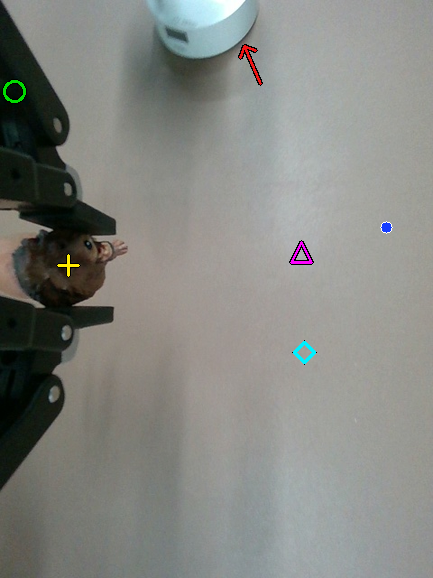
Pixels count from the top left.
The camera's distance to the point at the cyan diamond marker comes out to 32cm.
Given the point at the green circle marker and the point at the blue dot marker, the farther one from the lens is the point at the blue dot marker.
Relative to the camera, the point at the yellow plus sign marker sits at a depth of 14cm.
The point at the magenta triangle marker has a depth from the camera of 33cm.
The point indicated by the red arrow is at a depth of 38cm.
